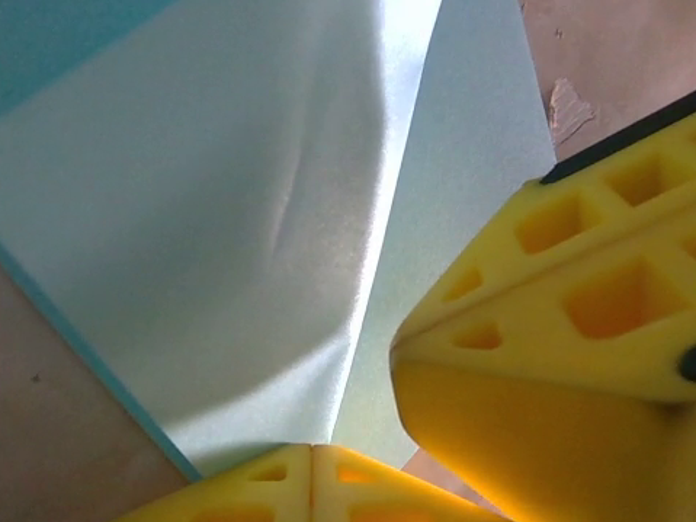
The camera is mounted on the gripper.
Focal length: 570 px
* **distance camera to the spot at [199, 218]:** 7.6cm
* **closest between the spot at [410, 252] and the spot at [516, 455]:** the spot at [516, 455]
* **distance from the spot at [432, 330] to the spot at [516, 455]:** 1.8cm
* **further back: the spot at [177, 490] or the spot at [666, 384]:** the spot at [177, 490]
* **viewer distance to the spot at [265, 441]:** 8.9cm
